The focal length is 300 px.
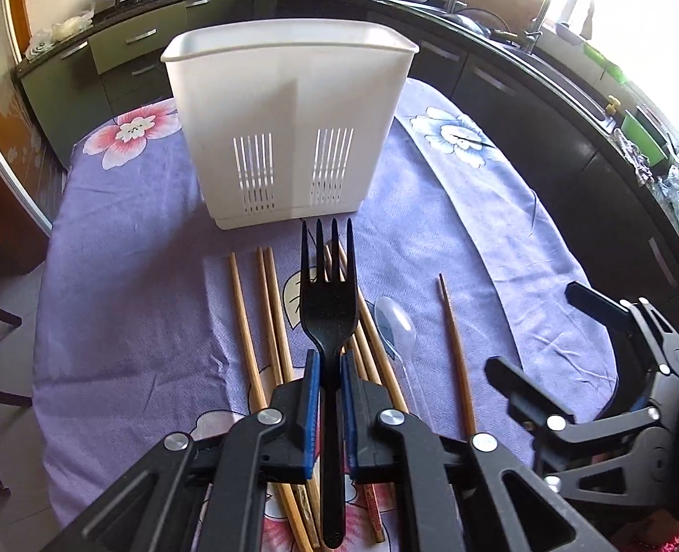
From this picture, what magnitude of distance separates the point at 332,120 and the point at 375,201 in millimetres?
121

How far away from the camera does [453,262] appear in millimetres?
260

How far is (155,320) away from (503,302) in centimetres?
29.7

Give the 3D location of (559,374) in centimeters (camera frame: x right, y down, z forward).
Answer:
(21.4, 9.2, 22.0)

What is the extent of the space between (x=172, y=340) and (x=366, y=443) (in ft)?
0.59

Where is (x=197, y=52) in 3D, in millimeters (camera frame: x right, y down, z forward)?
(-68, -112, 104)

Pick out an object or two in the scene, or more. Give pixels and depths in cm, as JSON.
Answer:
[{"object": "white caddy", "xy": [289, 120], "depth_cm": 16.1}, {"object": "black fork", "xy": [330, 309], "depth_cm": 12.9}]

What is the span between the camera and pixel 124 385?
0.17 m

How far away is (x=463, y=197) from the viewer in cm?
30.7

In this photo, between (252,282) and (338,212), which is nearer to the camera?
(252,282)

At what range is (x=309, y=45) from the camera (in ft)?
0.39

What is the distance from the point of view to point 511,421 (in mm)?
196

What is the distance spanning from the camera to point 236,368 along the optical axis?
7.52 inches

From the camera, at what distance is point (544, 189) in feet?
2.02

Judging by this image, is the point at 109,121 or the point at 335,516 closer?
the point at 335,516

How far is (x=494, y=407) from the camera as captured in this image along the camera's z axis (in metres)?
0.20

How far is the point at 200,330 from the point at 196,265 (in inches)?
2.21

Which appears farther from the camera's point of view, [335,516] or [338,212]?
[338,212]
